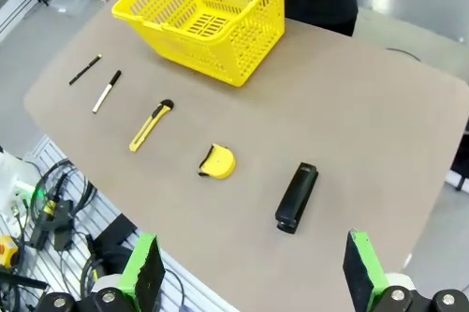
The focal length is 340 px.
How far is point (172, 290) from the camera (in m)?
0.69
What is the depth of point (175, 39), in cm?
64.4
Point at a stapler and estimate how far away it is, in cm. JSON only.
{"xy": [297, 196], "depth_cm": 53.7}
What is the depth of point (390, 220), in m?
0.51
